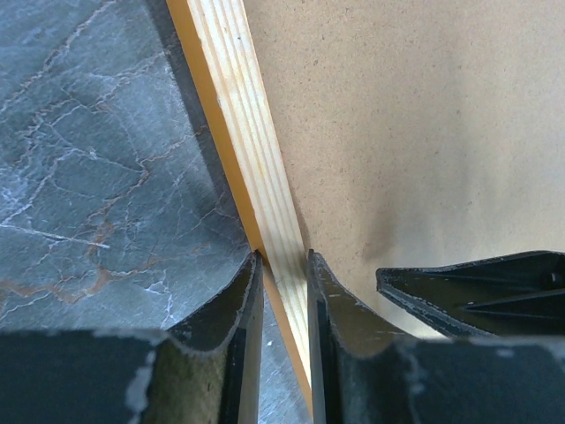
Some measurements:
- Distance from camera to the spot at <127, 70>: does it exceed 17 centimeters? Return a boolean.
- false
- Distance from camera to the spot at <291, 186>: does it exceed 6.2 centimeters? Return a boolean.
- true
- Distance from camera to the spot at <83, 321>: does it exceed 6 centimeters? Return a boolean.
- true
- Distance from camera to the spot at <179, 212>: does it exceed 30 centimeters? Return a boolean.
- false
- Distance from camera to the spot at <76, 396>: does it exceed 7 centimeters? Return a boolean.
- false
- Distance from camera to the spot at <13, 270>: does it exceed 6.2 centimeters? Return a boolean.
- true
